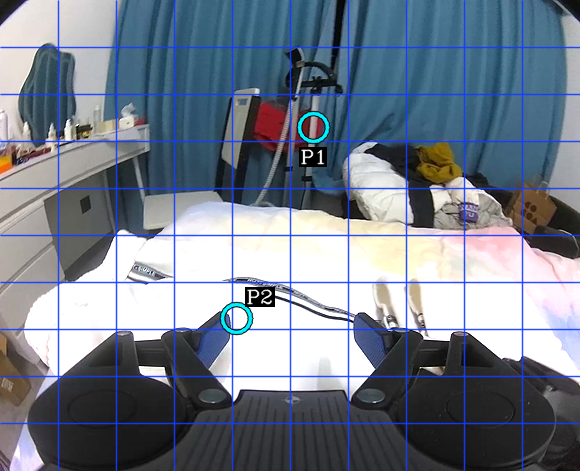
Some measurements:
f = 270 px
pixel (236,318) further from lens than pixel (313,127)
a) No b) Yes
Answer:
a
